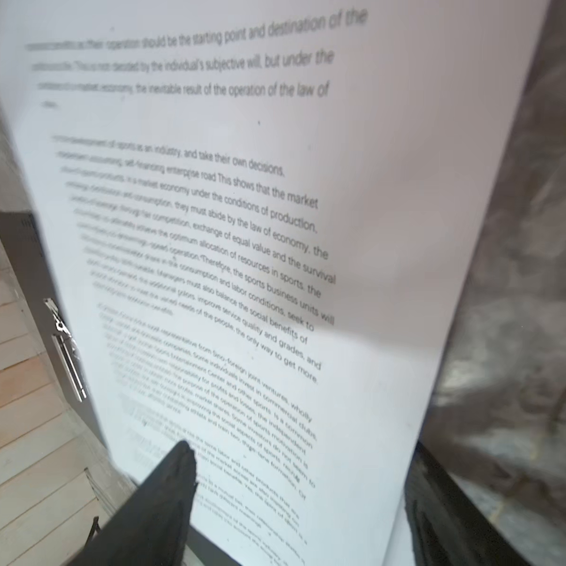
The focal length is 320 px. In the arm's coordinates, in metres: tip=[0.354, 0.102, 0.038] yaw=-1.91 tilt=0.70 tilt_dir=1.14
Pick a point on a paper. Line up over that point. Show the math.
Paper: at (260, 152)
Where the gripper would land: (336, 411)
Offset right in the picture ≈ -0.028 m
Offset up in the picture ≈ 0.078 m
Picture right, in the arm's axes = (cos(yaw), sin(yaw)) = (cos(-1.91), sin(-1.91)) = (-0.333, -0.943)
Picture up, in the arm's axes = (-sin(yaw), cos(yaw)) = (0.943, -0.333)
Move = offset right * picture right + offset up * picture up = -0.028 * (-0.333, -0.943) + 0.078 * (0.943, -0.333) = (0.083, 0.000) m
New position = tip + move = (0.354, 0.102) + (0.083, 0.000) = (0.437, 0.102) m
Distance to move = sqrt(0.083^2 + 0.000^2) = 0.083 m
Lined up before the move (within 0.02 m)? 0.083 >= 0.02, so no
